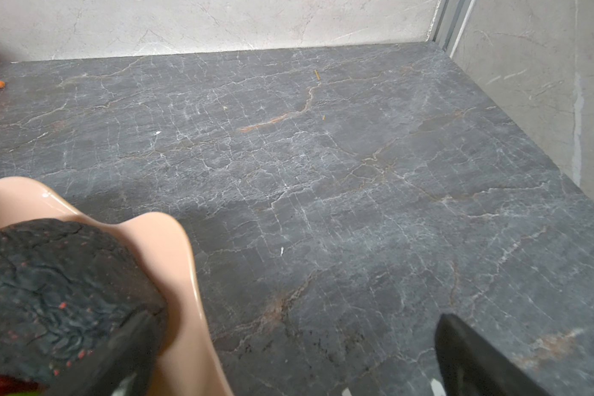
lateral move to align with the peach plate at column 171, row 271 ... 0.059 metres to the left.
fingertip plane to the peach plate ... 0.032 metres.
